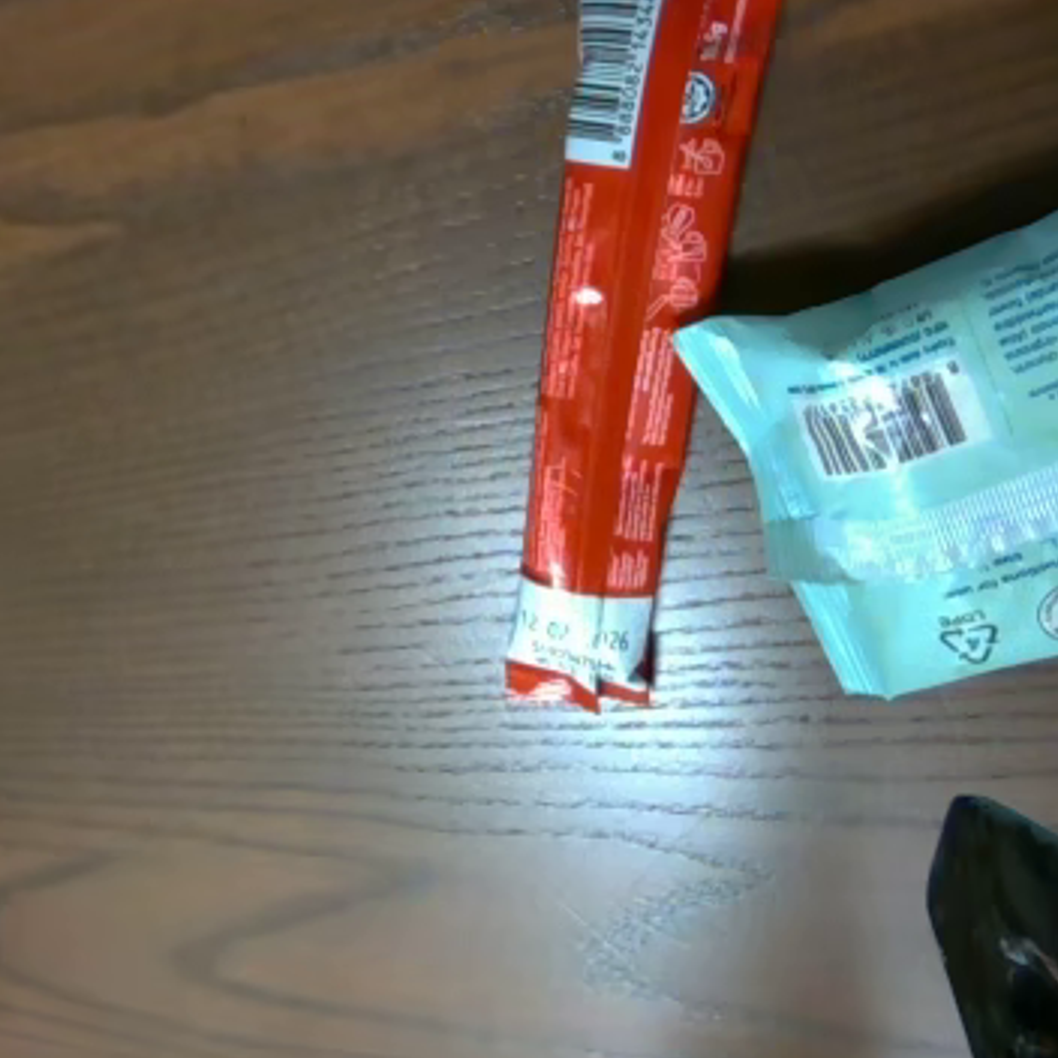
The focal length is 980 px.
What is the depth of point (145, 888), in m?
0.307
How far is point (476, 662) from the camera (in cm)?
23.2
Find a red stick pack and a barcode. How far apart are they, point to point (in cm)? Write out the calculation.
Red stick pack: pixel (674, 46), depth ≈ 15.6 cm
Barcode: pixel (909, 416), depth ≈ 15.6 cm
Offset across the image ≈ 7.0 cm
Depth offset = 15.6 - 15.6 = 0.0 cm
Straight-line distance = sqrt(offset across the image^2 + depth offset^2) = sqrt(7.0^2 + 0.0^2) = 7.0 cm
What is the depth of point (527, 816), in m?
0.248
